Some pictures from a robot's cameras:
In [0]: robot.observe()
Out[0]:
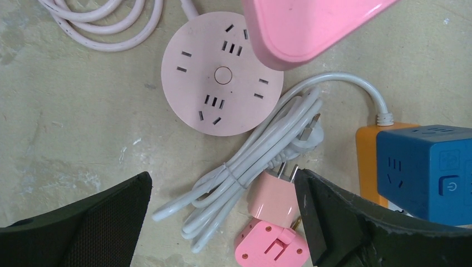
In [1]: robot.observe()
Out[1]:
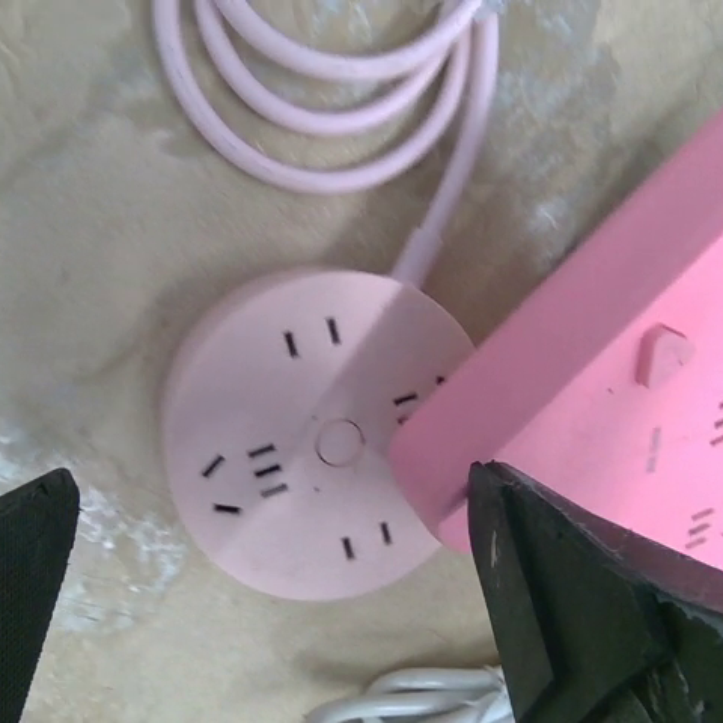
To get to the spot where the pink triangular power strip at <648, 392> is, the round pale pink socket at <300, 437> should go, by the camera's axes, 85 mm right, 14 mm up and 28 mm back.
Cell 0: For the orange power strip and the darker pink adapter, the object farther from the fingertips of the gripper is the orange power strip.
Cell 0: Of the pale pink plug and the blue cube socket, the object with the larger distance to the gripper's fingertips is the blue cube socket.
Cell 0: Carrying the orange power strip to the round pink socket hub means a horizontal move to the left in the frame.
